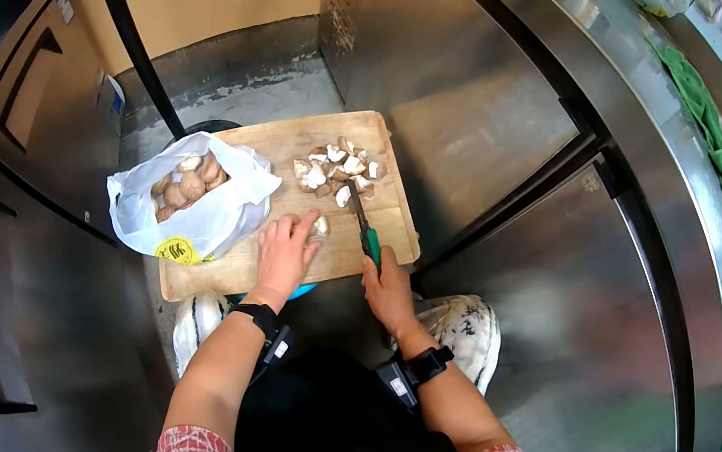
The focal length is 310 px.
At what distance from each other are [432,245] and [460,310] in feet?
0.775

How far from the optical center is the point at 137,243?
39.7 cm

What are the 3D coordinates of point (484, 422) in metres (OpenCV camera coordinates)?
(0.145, 0.240, 0.292)

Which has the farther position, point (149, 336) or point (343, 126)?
point (149, 336)

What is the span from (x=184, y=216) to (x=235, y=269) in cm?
13.0

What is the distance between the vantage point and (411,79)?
0.738m

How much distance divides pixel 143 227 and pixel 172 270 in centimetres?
9.8

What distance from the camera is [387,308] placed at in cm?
38.8

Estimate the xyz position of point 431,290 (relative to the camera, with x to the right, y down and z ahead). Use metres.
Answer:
(0.184, 0.170, 0.779)

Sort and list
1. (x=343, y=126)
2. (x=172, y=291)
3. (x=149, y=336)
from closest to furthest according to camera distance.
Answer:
(x=172, y=291) → (x=343, y=126) → (x=149, y=336)

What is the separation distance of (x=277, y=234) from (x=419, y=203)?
11.91 inches

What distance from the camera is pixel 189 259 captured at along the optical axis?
418 mm

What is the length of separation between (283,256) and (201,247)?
13.1 cm

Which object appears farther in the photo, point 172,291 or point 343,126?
point 343,126

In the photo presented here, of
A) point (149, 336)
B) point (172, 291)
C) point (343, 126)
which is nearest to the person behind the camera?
point (172, 291)

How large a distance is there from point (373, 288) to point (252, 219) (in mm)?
237

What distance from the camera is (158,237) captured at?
0.406 m

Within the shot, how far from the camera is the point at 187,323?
356 mm

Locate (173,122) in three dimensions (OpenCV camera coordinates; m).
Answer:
(-0.473, -0.253, 0.624)

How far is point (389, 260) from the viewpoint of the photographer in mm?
428

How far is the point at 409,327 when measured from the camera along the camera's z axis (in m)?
0.376

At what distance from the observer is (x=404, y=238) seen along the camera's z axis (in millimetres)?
548
